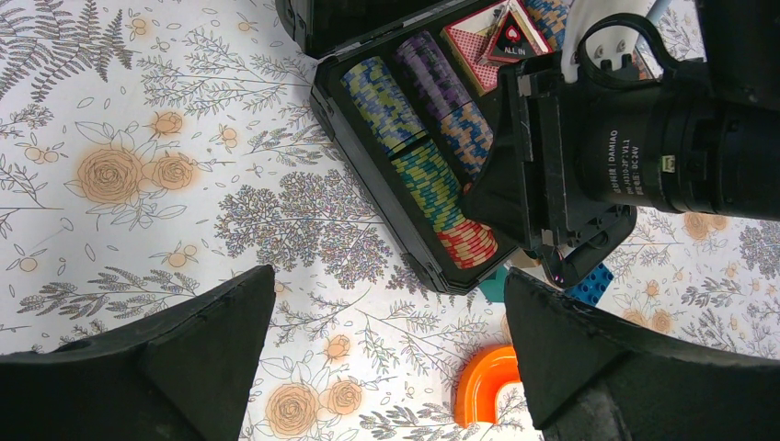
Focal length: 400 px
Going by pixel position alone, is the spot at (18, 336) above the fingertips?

no

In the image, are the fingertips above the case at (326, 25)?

no

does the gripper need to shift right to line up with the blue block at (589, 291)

yes

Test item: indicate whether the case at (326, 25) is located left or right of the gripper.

left

